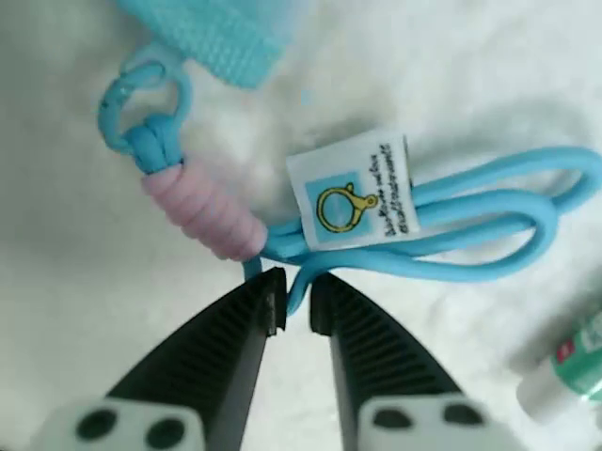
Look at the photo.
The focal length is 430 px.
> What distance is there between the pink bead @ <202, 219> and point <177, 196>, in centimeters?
Roughly 1.1 cm in a straight line.
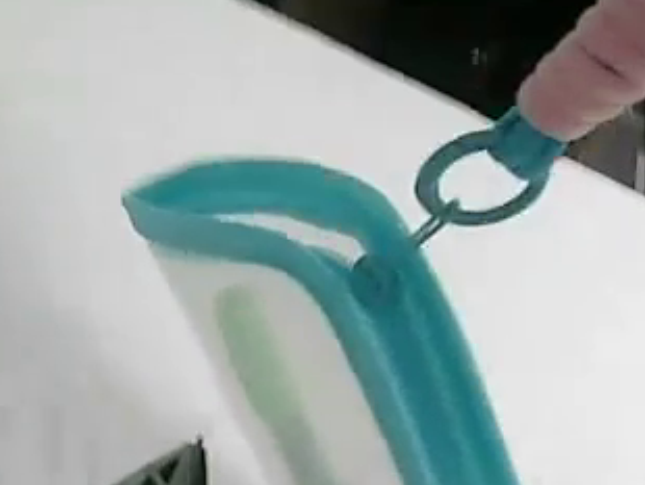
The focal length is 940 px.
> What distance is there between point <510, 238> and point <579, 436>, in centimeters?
Roughly 10.2 cm in a straight line.
